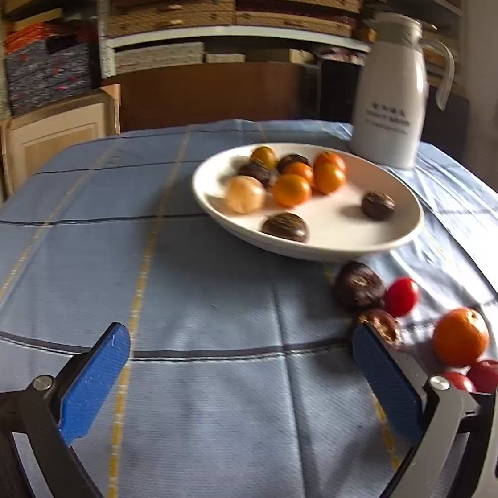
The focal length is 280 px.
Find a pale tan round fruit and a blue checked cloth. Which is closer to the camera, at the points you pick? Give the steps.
Pale tan round fruit: pixel (245, 194), depth ≈ 26.3 cm
Blue checked cloth: pixel (253, 427), depth ≈ 13.1 cm
Depths: 13.1 < 26.3
Answer: blue checked cloth
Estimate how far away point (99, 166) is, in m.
0.418
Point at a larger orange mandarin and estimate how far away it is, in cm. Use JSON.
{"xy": [461, 337], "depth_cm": 13.1}
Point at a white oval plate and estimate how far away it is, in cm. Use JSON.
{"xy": [339, 232], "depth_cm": 26.2}
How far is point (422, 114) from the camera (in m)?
0.382
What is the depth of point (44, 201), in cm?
32.6
